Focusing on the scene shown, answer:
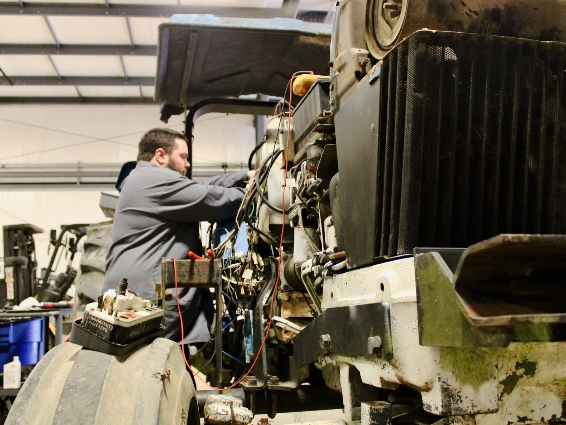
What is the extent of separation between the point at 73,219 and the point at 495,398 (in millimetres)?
11364

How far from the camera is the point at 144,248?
272cm

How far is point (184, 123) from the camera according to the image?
3358mm

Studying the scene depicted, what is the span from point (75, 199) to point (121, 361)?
35.8 feet

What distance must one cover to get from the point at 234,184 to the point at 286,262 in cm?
118

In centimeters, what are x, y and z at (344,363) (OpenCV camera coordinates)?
(19, 46, 154)

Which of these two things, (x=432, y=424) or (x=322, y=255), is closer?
(x=432, y=424)

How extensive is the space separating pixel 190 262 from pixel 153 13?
6946mm

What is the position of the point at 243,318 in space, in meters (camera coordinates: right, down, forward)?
(-0.21, 0.55, 2.63)

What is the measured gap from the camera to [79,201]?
37.1 ft

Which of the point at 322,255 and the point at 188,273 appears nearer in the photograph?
the point at 322,255

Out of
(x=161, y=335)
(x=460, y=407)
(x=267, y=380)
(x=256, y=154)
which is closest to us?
(x=460, y=407)

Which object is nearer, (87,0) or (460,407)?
(460,407)

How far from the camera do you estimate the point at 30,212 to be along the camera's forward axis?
11.1 metres

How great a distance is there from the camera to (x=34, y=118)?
37.6ft

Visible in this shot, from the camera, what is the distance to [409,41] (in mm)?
1151

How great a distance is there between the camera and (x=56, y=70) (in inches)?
401

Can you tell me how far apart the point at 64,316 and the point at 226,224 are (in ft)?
15.8

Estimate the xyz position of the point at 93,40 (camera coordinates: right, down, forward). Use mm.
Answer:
(-3466, -3141, 9082)

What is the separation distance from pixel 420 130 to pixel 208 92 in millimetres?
2441

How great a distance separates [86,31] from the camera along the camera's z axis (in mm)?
8776

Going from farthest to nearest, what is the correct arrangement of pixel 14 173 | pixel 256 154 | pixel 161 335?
pixel 14 173
pixel 256 154
pixel 161 335

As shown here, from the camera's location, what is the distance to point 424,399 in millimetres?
1111
